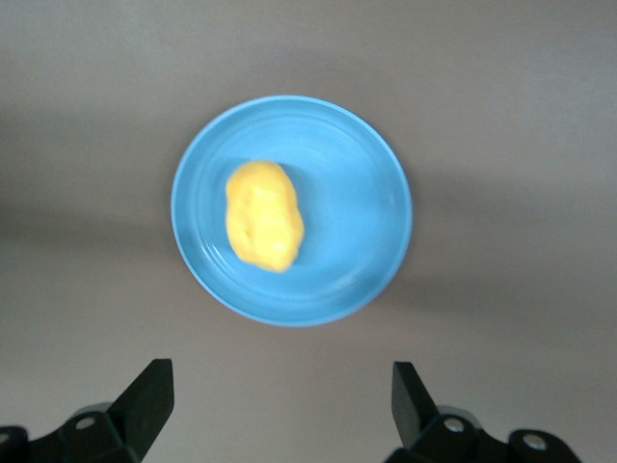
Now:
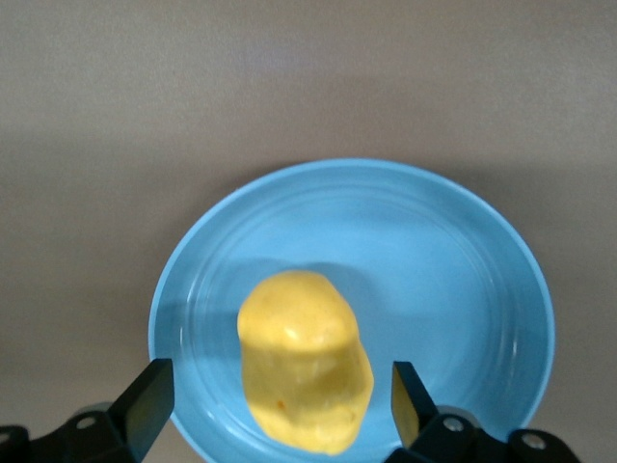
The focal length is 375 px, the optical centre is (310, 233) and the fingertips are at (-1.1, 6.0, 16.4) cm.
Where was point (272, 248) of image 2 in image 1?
[250, 152]
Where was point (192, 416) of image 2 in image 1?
[190, 249]
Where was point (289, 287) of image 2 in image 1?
[257, 165]
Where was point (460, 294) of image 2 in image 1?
[361, 184]
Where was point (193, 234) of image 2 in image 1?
[203, 135]
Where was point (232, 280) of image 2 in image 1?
[224, 170]
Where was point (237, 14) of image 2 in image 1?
[239, 5]
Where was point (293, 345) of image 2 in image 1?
[256, 194]
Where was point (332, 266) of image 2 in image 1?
[285, 164]
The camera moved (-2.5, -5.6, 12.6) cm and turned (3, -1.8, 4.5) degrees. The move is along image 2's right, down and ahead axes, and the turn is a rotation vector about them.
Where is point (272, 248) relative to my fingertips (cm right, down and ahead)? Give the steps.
Match in image 1: (250, 152)
Lens distortion: small
Corrected for the turn = (250, 152) rotated by (-3, 1.8, -4.5) degrees = (257, 177)
Shift in y = 177 - 248 = -71 px
Pixels from centre = 177 - 233 = -56 px
Depth = (focal length · move down - pixels from centre · move ahead) / shift = (375 · (-5.6) - (-56) · 12.6) / (-71) = (-2100 - (-705.6)) / (-71) = -1394.4 / (-71) = 19.6 cm
Right of the camera = (x - centre x) · depth / focal length = (272 - 310) · 19.6 / 375 = -2.0 cm
Down from the camera = (y - centre y) · depth / focal length = (248 - 233) · 19.6 / 375 = 0.8 cm
Offset = (right, down, depth) - fingertips = (-2.0, 0.8, 19.6) - (-1.1, 6.0, 16.4) = (-0.9, -5.2, 3.2) cm
Between the fingers? no
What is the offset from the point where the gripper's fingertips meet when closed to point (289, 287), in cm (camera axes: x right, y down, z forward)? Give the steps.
Match in image 1: (257, 165)
Lens distortion: small
Corrected for the turn = (257, 165) rotated by (-3, 1.8, -4.5) degrees = (265, 189)
Shift in y = 189 - 287 = -98 px
Pixels from centre = 189 - 233 = -44 px
Depth = (focal length · move down - pixels from centre · move ahead) / shift = (375 · (-5.6) - (-44) · 12.6) / (-98) = (-2100 - (-554.4)) / (-98) = -1545.6 / (-98) = 15.8 cm
Right of the camera = (x - centre x) · depth / focal length = (289 - 310) · 15.8 / 375 = -0.9 cm
Down from the camera = (y - centre y) · depth / focal length = (287 - 233) · 15.8 / 375 = 2.3 cm
Offset = (right, down, depth) - fingertips = (-0.9, 2.3, 15.8) - (-1.1, 6.0, 16.4) = (0.2, -3.7, -0.6) cm
Between the fingers? no
